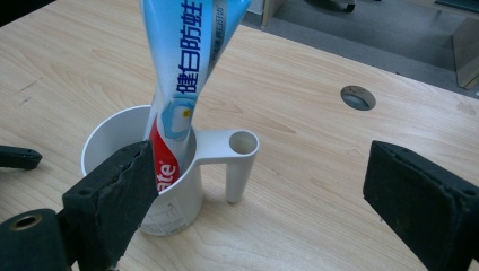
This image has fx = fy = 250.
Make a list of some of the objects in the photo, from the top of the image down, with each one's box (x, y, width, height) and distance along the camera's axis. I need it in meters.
- toothpaste tube: [140, 0, 110, 191], 0.114 m
- white plastic cup: [81, 105, 179, 131], 0.173 m

